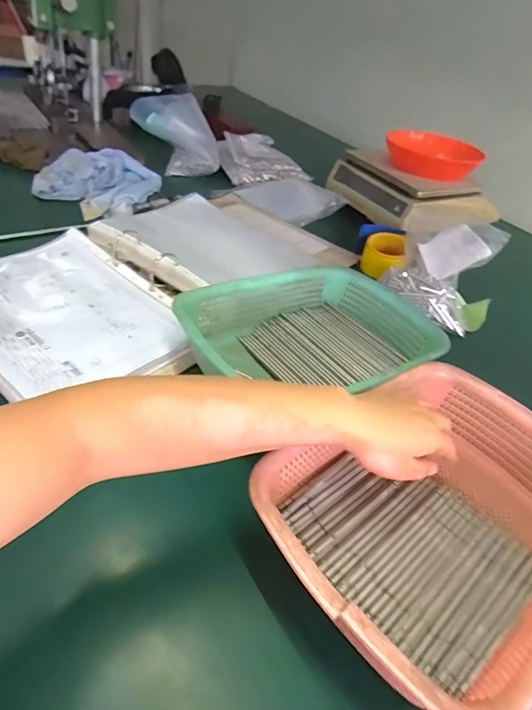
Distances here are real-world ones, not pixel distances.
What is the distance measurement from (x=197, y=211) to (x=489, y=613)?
2.415ft

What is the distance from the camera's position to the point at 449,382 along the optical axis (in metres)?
0.475

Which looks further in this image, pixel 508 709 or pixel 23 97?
pixel 23 97

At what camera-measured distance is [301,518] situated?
0.369 metres

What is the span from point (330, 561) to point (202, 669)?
0.117 m

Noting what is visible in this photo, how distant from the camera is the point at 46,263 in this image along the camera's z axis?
60.3 cm

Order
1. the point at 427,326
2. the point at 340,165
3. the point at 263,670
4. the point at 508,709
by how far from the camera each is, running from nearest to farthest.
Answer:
the point at 508,709 → the point at 263,670 → the point at 427,326 → the point at 340,165

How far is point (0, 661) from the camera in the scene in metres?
0.282

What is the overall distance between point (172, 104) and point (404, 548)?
879 millimetres

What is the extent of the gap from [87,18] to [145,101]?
0.842 ft

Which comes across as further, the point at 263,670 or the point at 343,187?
the point at 343,187

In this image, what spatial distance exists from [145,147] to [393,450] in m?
1.217

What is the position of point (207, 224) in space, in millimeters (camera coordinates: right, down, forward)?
(-110, -246, 819)

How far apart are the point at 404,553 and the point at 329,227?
0.737 metres

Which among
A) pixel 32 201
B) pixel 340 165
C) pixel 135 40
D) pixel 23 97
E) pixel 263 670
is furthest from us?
pixel 135 40

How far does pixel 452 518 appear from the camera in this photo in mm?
381

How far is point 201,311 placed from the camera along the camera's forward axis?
0.527 m

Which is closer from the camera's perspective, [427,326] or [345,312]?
[427,326]

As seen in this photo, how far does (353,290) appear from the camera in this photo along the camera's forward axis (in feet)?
2.072

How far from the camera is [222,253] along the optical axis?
82.8 cm

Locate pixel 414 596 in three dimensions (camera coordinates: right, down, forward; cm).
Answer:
(11.1, 18.0, 32.2)

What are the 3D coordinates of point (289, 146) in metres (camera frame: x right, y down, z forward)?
(0.087, -0.755, 1.567)

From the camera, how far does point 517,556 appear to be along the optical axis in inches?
14.04
